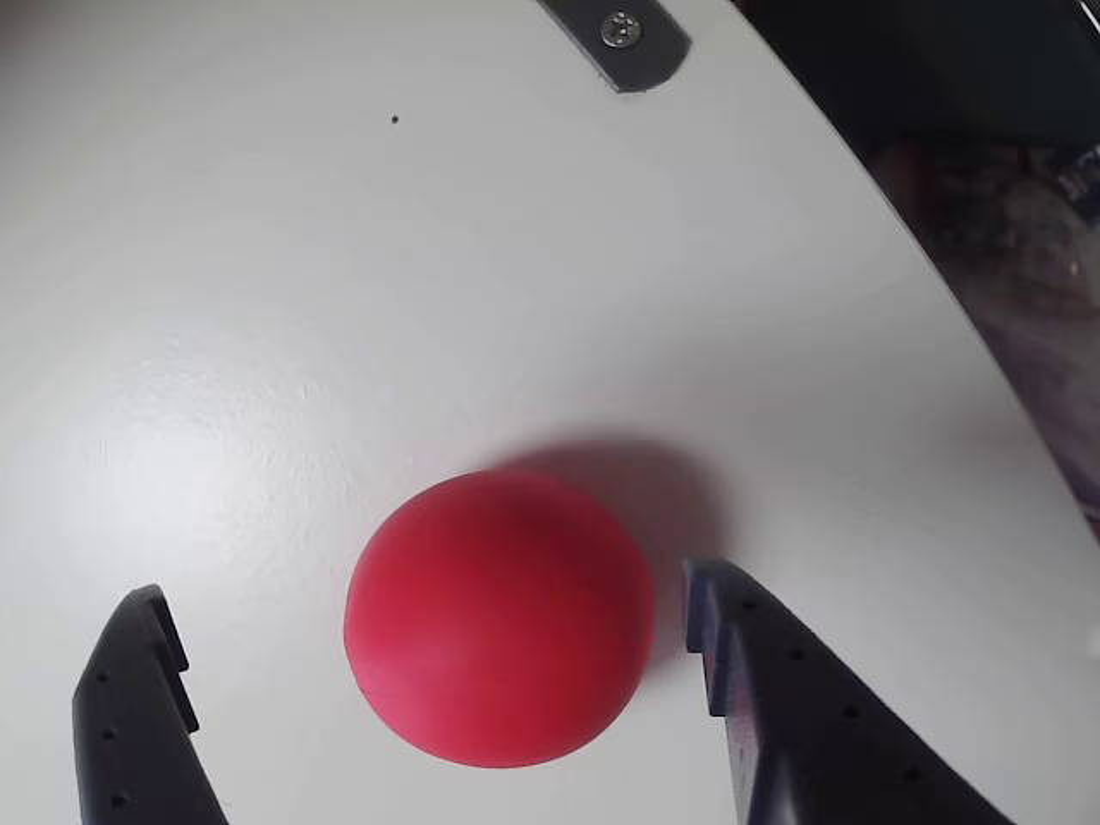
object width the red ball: 6 centimetres
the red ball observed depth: 16 centimetres
